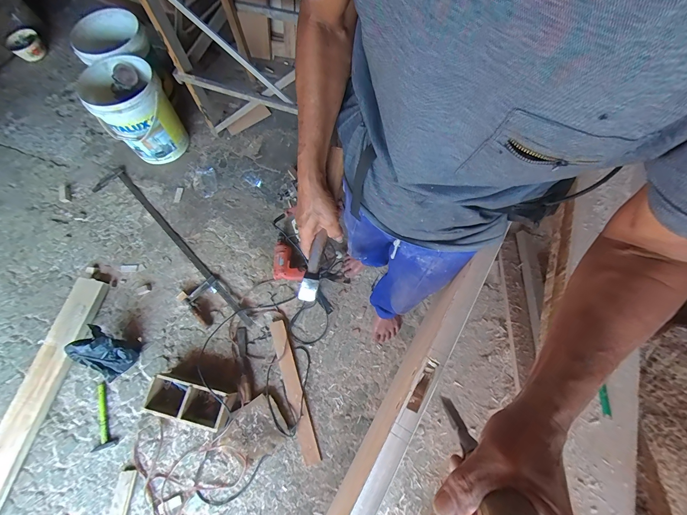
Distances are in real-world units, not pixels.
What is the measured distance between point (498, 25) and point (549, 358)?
0.28 metres

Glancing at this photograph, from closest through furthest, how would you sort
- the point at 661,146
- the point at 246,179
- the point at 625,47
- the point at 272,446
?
the point at 625,47, the point at 661,146, the point at 272,446, the point at 246,179

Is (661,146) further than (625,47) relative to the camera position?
Yes

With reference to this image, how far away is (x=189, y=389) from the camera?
1.06m

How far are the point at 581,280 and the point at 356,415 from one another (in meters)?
1.01

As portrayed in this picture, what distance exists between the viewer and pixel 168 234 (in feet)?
4.52

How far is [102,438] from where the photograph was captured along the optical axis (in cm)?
110.3

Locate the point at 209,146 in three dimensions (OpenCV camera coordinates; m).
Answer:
(-0.686, -0.570, 1.529)

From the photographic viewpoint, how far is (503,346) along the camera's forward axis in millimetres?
1152

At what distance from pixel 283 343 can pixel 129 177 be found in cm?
111.7

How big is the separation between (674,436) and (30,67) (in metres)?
3.18

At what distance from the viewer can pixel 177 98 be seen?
5.417 feet

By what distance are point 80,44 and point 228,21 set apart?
67.1 cm

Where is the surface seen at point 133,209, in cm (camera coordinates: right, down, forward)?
(-98.0, -22.5, 139.1)

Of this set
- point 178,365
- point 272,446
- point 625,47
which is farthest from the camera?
point 178,365

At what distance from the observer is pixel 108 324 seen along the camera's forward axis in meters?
1.25

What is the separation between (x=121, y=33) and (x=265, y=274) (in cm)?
129.3

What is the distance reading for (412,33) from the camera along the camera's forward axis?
8.43 inches

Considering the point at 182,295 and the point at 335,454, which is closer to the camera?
the point at 335,454

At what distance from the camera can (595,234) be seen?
2.056 ft

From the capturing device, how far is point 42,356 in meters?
1.14

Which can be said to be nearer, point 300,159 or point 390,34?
point 390,34

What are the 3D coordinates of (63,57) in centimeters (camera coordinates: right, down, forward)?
(-159.1, -113.7, 169.0)
